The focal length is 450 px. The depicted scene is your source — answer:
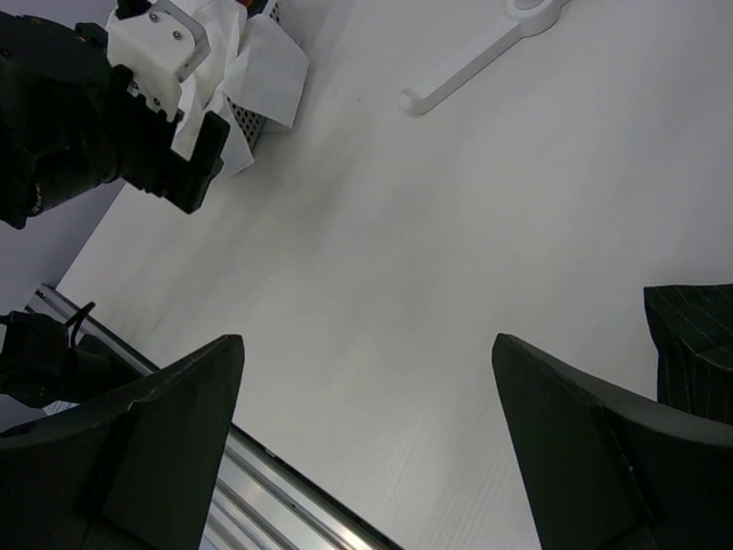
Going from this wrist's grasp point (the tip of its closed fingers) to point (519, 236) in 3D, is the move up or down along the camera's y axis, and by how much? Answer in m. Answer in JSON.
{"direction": "up", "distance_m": 0.060}

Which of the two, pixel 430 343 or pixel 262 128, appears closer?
pixel 430 343

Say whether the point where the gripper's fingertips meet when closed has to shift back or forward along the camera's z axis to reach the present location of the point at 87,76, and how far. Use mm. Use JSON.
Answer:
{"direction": "forward", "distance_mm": 113}

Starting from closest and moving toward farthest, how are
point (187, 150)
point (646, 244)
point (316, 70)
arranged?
point (646, 244)
point (187, 150)
point (316, 70)

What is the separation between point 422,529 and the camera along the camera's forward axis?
361mm

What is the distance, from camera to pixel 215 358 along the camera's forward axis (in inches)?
4.86

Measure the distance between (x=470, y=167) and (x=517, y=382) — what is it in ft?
1.284

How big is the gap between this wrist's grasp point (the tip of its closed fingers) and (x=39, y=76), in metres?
0.240

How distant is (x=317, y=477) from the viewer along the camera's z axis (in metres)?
0.416

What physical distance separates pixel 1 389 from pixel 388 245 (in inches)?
17.03

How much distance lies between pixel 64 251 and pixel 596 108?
0.848 meters

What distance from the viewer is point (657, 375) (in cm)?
33.1

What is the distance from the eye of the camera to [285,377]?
1.561ft

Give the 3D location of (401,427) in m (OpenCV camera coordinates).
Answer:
(0.027, 0.133, 0.402)

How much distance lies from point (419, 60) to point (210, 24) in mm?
268

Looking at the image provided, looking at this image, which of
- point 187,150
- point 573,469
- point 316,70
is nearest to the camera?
point 573,469

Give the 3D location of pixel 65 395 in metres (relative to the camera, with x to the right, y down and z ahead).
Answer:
(-0.357, 0.136, 0.519)

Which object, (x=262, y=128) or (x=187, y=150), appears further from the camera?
(x=262, y=128)

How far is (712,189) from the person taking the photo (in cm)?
36.7

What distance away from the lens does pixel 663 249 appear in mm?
366

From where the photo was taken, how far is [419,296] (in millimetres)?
445

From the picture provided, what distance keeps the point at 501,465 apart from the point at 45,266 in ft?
2.644

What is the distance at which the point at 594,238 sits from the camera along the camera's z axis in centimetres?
39.3

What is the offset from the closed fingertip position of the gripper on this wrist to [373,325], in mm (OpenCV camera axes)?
(5, 27, 305)

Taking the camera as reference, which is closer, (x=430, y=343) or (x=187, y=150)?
(x=430, y=343)

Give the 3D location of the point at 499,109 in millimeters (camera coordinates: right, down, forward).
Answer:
(143, -189, 495)

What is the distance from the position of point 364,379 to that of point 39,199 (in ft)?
0.974
